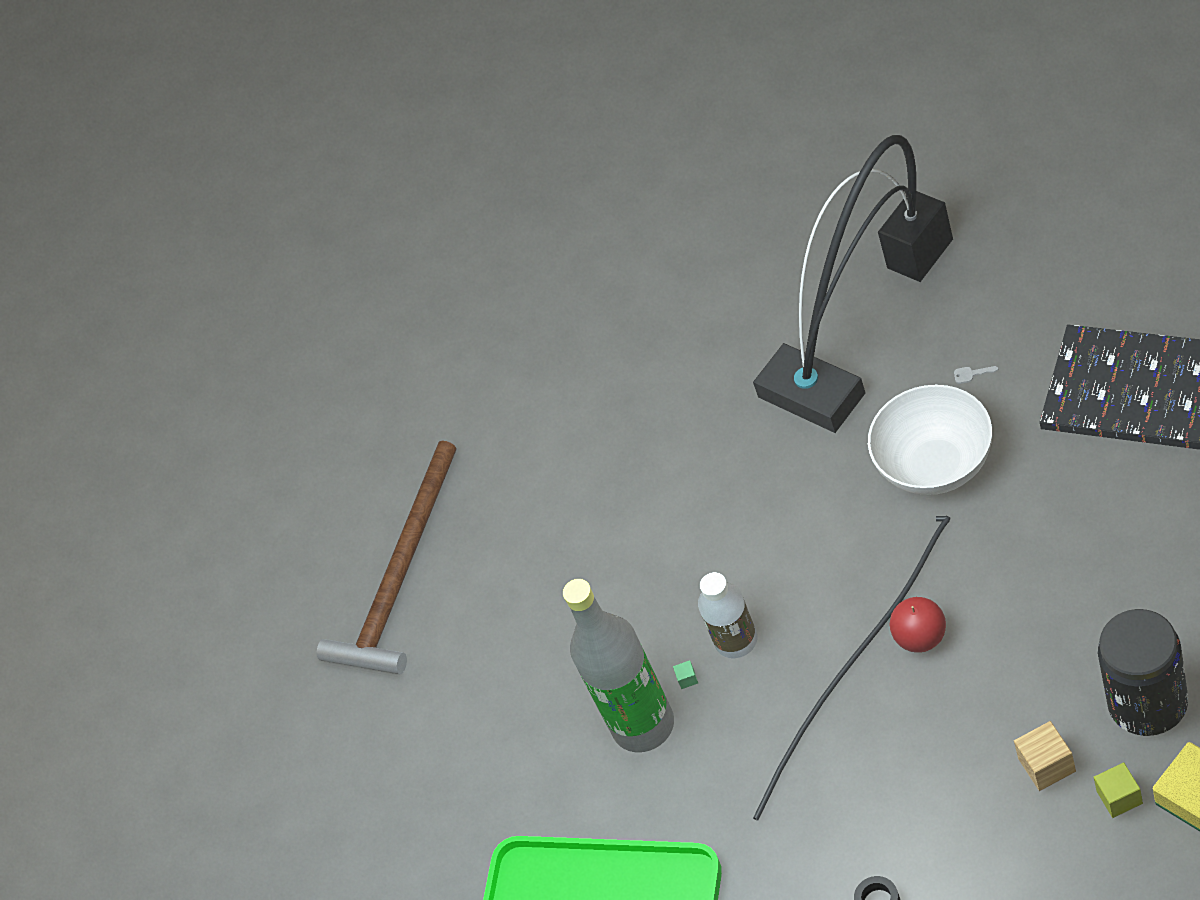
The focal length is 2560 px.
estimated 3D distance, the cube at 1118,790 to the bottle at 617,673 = 0.55 metres
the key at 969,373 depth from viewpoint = 3.14 metres
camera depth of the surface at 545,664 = 3.06 metres
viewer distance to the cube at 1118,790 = 2.74 metres
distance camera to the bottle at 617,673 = 2.82 metres
